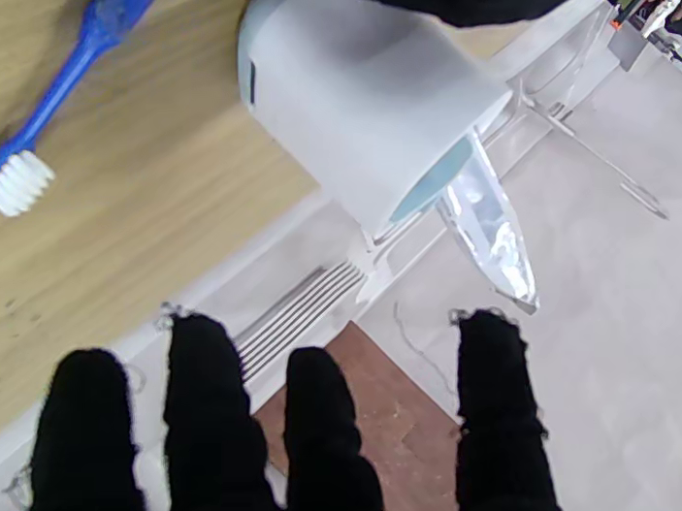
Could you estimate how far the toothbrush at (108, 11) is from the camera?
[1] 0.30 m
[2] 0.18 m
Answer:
[2] 0.18 m
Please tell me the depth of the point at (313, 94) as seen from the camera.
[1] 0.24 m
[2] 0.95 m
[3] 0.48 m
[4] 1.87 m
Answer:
[1] 0.24 m
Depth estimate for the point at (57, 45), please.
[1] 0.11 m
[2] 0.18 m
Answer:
[2] 0.18 m
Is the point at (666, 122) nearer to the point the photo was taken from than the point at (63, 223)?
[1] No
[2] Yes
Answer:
[1] No
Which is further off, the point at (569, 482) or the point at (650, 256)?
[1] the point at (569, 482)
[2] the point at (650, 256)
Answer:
[2] the point at (650, 256)
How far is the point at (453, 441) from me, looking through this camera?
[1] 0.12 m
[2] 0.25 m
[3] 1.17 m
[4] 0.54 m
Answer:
[4] 0.54 m
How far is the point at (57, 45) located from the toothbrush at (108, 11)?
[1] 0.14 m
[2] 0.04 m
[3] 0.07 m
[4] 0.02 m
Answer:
[4] 0.02 m
